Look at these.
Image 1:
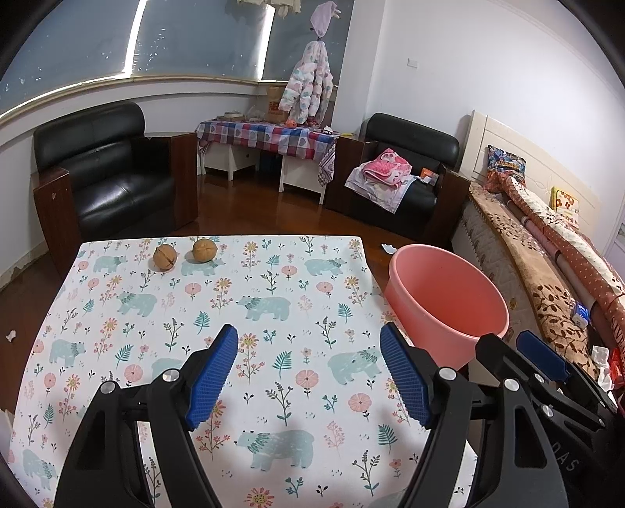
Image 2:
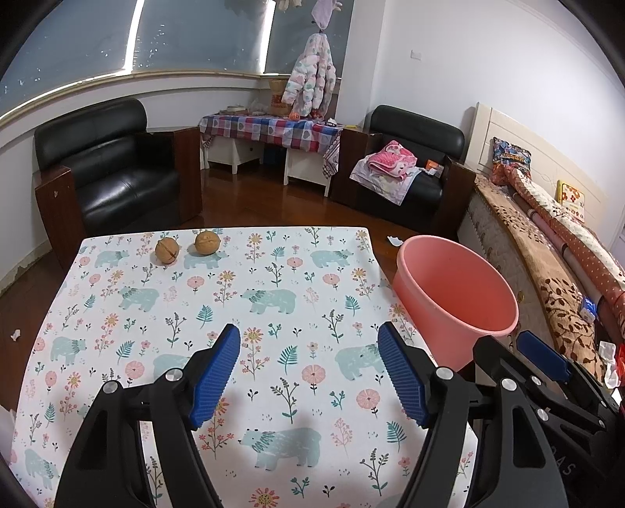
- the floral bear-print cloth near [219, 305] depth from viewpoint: 26.2 centimetres
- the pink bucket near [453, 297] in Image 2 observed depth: 41.6 centimetres
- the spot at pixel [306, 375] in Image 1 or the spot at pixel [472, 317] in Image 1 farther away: The spot at pixel [472, 317] in Image 1
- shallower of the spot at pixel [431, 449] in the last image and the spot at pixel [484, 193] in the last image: The spot at pixel [431, 449] in the last image
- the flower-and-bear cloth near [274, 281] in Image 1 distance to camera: 32.5 centimetres
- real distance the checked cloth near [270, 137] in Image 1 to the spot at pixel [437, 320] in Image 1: 173.6 centimetres
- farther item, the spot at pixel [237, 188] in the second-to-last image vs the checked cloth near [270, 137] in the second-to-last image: The spot at pixel [237, 188] in the second-to-last image
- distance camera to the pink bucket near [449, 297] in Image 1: 42.1 centimetres
